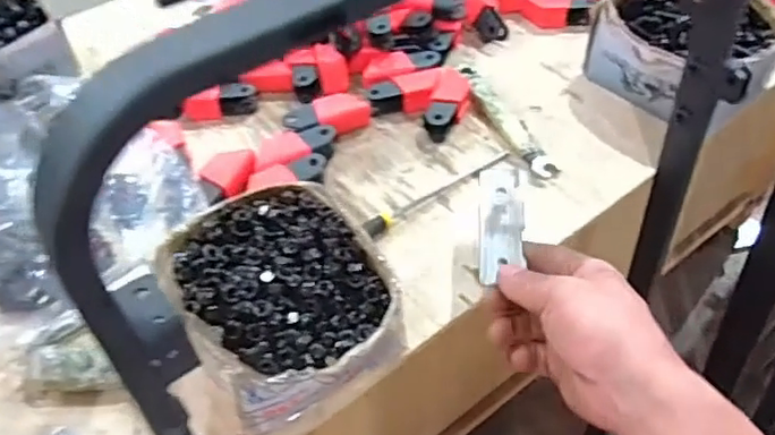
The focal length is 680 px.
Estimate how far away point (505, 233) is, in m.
0.519
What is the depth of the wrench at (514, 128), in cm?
67.4
